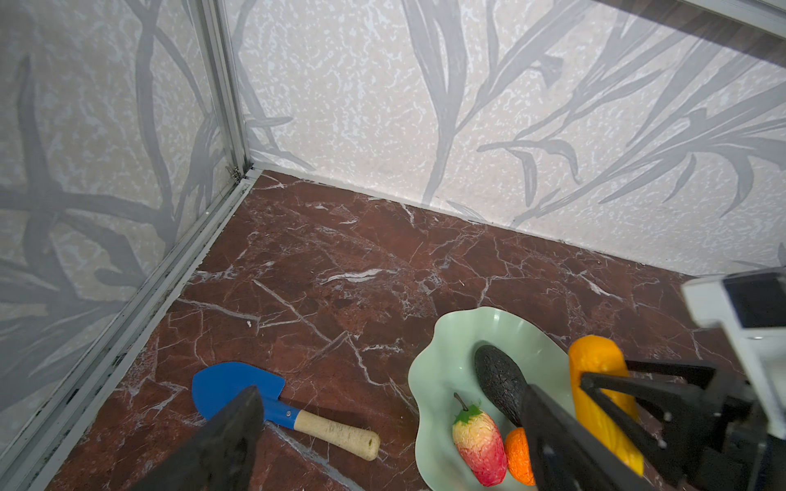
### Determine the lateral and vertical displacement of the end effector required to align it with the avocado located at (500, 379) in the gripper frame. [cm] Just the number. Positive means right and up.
[13, -19]

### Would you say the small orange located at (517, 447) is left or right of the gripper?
right

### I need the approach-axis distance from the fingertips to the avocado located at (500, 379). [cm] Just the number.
16

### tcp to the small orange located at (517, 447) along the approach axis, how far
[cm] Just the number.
11

